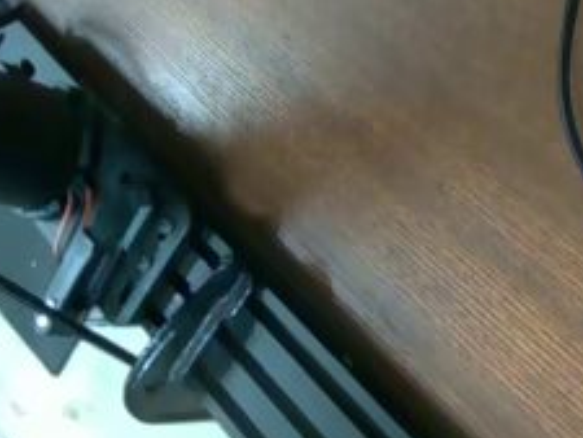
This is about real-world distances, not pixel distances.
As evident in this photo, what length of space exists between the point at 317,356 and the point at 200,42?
0.177 meters

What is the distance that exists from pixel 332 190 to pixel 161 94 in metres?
0.123

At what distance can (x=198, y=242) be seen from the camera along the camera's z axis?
38.5 centimetres

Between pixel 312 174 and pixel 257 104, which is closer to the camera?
pixel 312 174

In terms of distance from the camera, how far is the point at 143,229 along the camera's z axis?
0.386 meters

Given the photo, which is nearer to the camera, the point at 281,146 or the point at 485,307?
the point at 485,307

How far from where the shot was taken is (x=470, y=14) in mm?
338

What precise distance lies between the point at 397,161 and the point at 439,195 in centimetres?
2.5

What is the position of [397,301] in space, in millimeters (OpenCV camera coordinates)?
(44, 33, 340)

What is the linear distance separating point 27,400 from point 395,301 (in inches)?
60.19

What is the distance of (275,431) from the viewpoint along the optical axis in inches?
13.60

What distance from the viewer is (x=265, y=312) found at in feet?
1.192

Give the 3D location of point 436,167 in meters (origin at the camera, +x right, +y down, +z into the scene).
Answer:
(0.059, -0.021, 0.338)

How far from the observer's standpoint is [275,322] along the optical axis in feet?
1.179

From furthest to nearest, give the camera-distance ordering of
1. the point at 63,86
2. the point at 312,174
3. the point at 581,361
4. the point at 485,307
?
the point at 63,86, the point at 312,174, the point at 485,307, the point at 581,361

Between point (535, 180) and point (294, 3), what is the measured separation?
0.150 m

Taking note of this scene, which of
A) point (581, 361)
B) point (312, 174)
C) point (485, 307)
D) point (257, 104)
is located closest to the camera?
point (581, 361)

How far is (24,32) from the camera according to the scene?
46.6 centimetres

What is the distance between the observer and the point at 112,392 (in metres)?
1.595

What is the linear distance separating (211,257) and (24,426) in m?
1.478

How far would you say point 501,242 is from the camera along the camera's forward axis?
12.48 inches

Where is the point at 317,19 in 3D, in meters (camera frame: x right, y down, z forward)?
(0.013, -0.092, 0.385)
